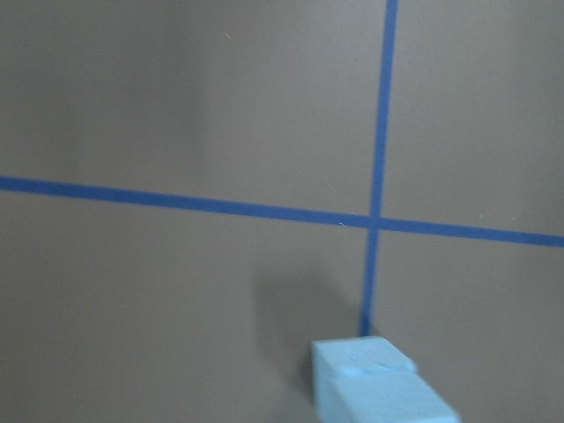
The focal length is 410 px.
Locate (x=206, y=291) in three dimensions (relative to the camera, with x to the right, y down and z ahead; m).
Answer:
(-0.059, 0.061, 0.322)

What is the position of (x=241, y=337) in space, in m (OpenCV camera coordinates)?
(-0.032, 0.100, 0.329)

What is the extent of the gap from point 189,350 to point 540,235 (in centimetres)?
32.6

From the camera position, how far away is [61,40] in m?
0.292

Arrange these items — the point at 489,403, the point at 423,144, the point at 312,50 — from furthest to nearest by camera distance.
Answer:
1. the point at 489,403
2. the point at 423,144
3. the point at 312,50

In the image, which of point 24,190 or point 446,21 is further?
point 446,21

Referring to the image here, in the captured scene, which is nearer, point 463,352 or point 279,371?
point 279,371

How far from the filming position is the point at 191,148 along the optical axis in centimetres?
31.3

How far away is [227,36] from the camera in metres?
0.313

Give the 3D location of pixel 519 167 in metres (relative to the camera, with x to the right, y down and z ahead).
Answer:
(0.212, -0.041, 0.365)

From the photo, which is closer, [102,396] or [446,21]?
[102,396]

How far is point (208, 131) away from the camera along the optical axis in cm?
31.5

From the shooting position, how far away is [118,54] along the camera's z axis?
30.0 cm

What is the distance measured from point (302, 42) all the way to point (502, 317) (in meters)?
0.298

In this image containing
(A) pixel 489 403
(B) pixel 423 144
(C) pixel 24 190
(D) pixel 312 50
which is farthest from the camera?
(A) pixel 489 403

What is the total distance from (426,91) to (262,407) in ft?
0.973

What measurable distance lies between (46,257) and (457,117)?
34.7 centimetres

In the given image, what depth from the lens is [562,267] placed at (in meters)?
0.379

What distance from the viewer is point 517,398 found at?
0.377 m

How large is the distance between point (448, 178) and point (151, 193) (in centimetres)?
24.7

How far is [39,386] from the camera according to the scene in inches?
11.93

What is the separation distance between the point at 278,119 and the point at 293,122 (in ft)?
0.043

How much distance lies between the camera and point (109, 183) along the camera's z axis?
304 millimetres
